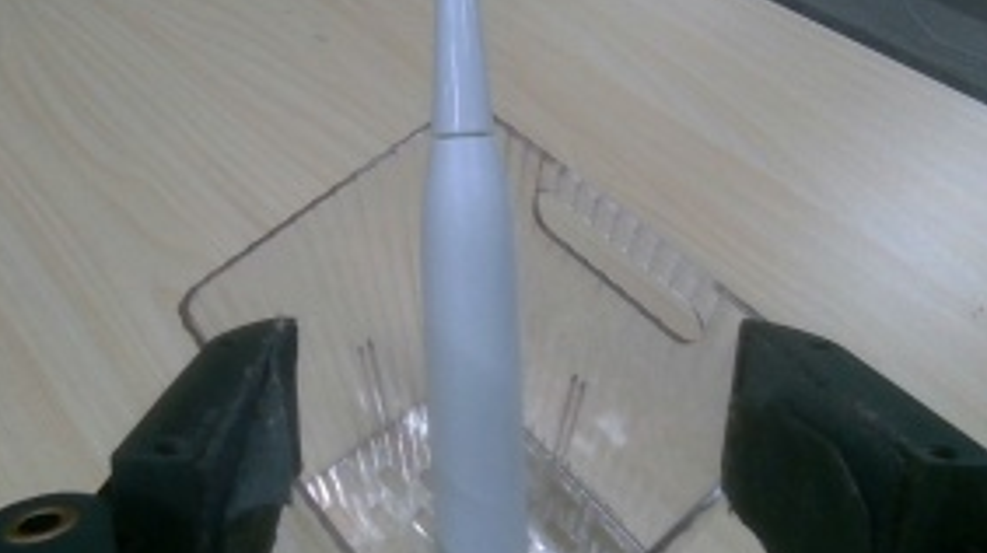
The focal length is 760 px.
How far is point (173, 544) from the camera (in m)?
0.07
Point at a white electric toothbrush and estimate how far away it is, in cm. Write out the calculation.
Location: (474, 407)
Edge pixels: (426, 291), (517, 288)
Span in the image = √((517 - 426)² + (291 - 288)²) = 91 px
Physical span ≈ 2.3 cm
Distance from the camera = focal length · physical span / span in the image = 760 · 2.3 / 91 = 19.2 cm
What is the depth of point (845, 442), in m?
0.08
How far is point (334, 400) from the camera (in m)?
0.24
